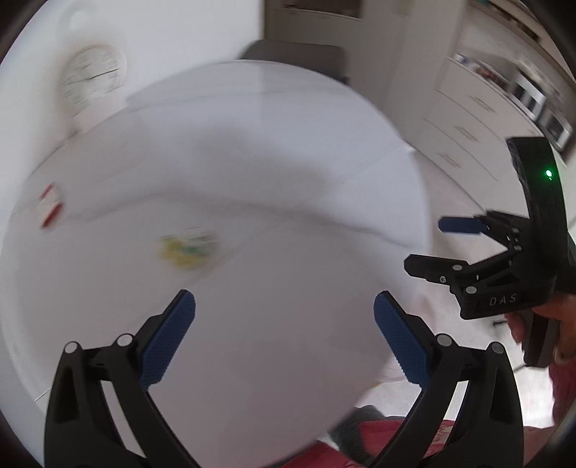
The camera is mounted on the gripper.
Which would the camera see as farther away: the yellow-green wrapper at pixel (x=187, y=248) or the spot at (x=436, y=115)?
spot at (x=436, y=115)
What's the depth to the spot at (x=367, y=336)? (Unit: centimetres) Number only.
22.9
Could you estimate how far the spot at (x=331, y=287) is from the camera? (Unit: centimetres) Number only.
26.1
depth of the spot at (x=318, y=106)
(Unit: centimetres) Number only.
47.7
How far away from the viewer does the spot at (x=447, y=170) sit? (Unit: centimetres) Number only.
142.5
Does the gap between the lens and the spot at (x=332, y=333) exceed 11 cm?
yep
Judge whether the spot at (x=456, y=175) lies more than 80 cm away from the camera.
yep
